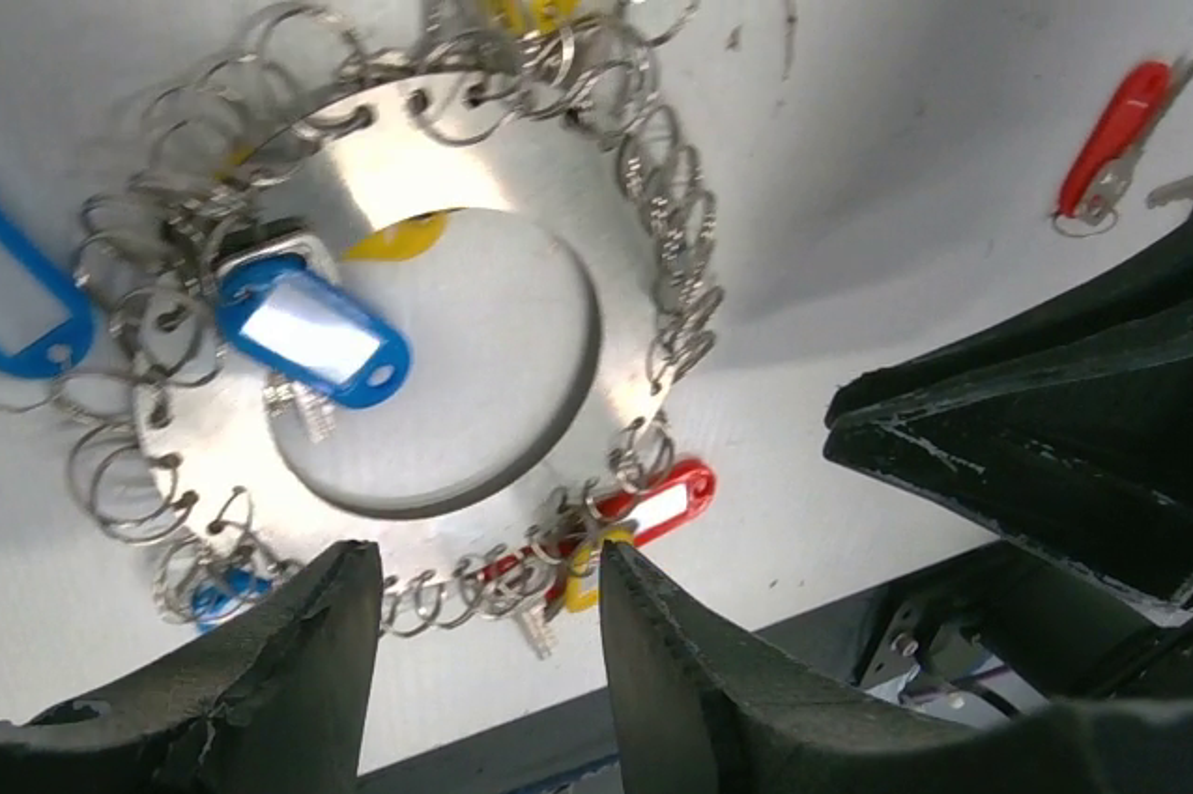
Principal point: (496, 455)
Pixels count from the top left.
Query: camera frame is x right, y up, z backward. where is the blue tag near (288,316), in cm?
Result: (-4.4, 3.0, -17.4)
